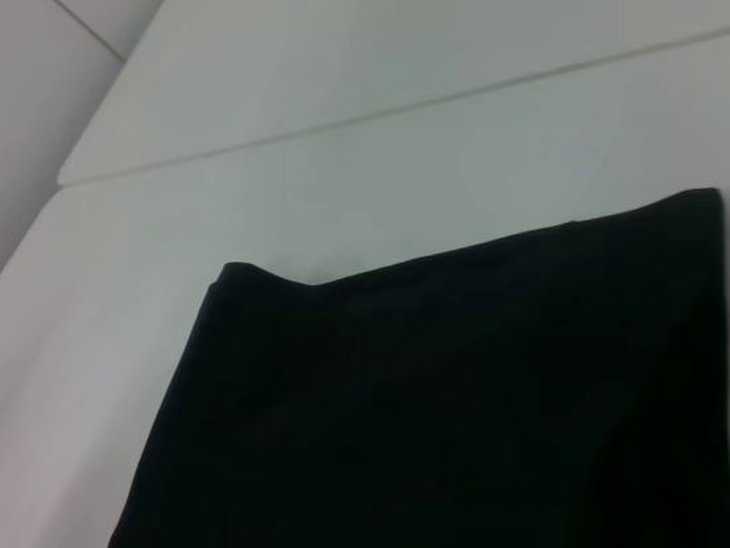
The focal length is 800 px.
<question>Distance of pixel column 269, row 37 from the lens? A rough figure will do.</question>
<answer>Roughly 67 cm.</answer>
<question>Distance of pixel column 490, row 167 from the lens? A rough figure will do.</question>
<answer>Roughly 40 cm.</answer>
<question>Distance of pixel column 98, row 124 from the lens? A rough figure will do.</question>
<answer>Roughly 83 cm.</answer>
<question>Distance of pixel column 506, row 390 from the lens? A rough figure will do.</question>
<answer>Roughly 31 cm.</answer>
